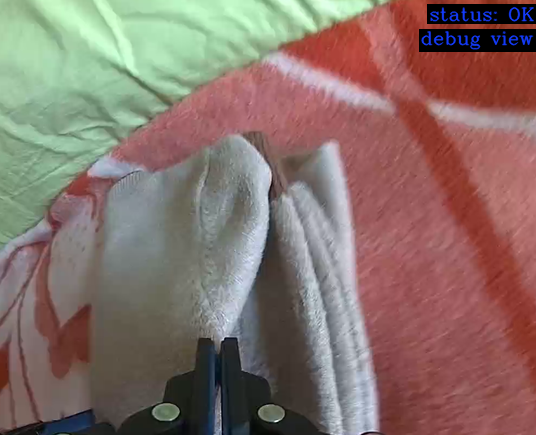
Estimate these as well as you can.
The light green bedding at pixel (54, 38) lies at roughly 0.236 m from the camera.
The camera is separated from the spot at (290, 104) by 0.288 m.
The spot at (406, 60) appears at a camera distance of 0.246 m.
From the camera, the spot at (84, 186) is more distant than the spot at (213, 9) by 0.154 m.
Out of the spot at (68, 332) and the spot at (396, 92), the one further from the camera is the spot at (68, 332).
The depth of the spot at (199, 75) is 0.300 m.
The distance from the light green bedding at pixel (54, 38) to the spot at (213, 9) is 0.150 m.
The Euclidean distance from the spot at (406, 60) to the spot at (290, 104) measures 0.112 m.
